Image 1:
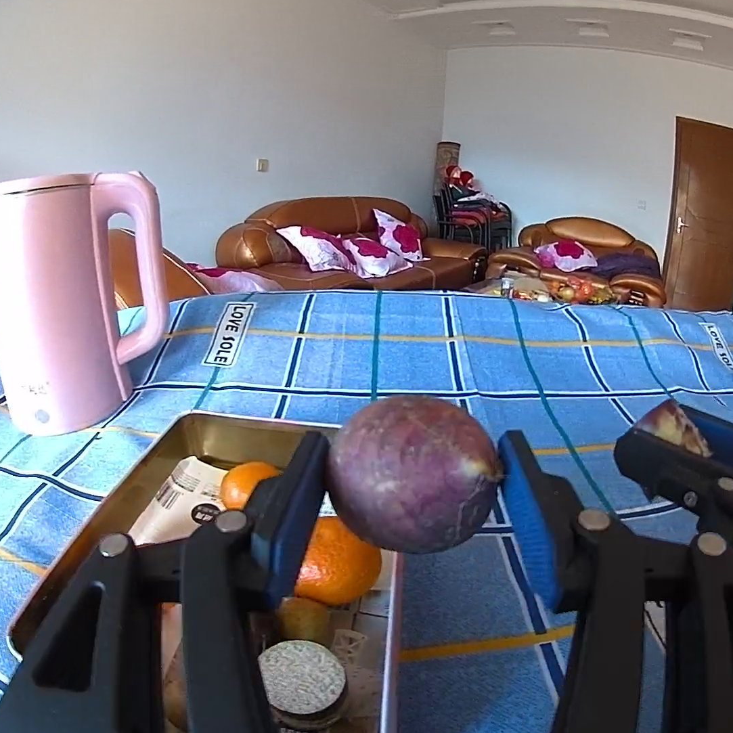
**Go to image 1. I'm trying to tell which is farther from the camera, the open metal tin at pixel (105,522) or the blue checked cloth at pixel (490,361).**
The blue checked cloth.

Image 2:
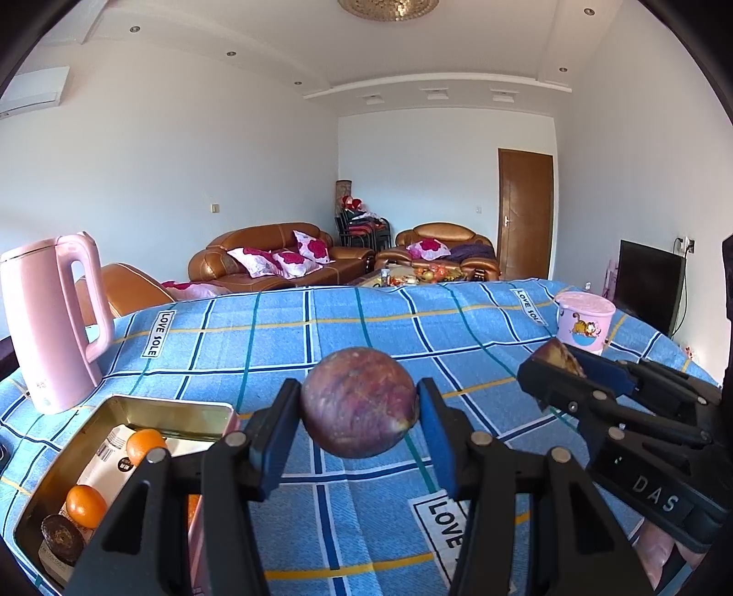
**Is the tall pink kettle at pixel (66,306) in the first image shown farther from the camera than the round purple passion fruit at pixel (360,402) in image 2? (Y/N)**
Y.

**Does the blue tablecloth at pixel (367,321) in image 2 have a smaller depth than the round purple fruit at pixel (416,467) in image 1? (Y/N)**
N.

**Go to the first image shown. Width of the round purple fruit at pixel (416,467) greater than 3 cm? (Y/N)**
Y.

